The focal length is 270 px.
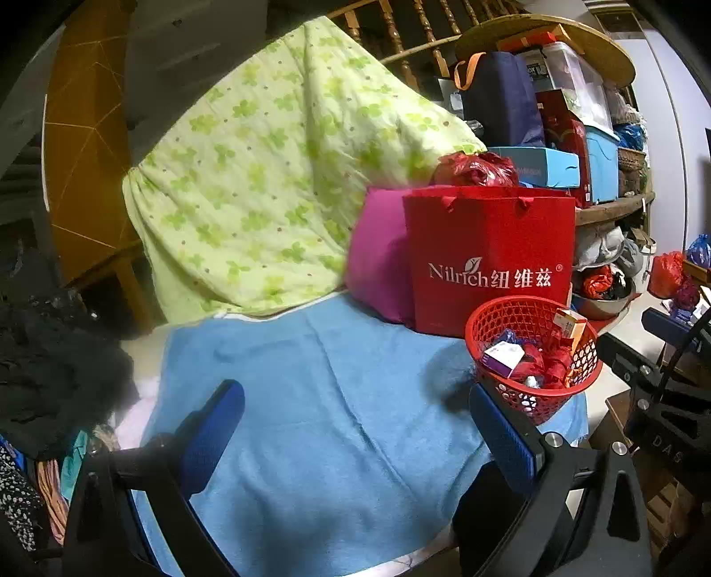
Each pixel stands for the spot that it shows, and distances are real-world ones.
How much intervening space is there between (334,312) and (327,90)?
0.89 metres

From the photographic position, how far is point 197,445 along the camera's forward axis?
68 mm

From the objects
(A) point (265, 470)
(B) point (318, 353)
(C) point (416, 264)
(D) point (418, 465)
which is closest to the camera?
(D) point (418, 465)

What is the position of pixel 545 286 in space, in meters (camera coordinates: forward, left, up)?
(0.427, -0.360, 0.034)

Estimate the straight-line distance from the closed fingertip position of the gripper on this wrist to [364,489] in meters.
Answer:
0.30

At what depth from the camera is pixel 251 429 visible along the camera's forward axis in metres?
0.48

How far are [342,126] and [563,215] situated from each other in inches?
31.80

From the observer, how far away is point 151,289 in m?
1.01

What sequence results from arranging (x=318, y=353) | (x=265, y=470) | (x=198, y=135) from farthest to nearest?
(x=198, y=135) → (x=318, y=353) → (x=265, y=470)

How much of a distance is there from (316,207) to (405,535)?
115.5 cm

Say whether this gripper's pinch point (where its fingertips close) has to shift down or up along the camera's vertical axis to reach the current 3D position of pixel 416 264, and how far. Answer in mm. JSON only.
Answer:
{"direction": "up", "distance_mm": 119}

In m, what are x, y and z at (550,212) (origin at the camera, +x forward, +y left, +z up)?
(0.356, -0.331, 0.156)

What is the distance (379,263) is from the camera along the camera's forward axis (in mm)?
701

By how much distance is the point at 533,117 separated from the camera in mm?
574

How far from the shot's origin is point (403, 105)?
746mm

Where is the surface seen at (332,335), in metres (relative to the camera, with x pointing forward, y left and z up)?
(0.732, 0.061, -0.083)

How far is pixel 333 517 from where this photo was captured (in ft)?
0.95

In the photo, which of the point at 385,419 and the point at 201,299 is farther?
the point at 201,299

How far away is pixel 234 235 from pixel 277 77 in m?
0.80

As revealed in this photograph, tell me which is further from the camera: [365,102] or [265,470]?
[365,102]

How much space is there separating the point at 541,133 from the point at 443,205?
62.1 cm

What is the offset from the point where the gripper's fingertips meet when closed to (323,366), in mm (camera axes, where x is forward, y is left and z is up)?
(483, 72, -108)

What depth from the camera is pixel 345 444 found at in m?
0.41

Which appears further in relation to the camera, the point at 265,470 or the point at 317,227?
the point at 317,227

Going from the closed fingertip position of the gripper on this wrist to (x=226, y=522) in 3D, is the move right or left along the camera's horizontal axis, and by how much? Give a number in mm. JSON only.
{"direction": "left", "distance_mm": 202}

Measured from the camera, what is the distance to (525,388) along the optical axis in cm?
28.0

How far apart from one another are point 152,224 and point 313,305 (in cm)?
80.2
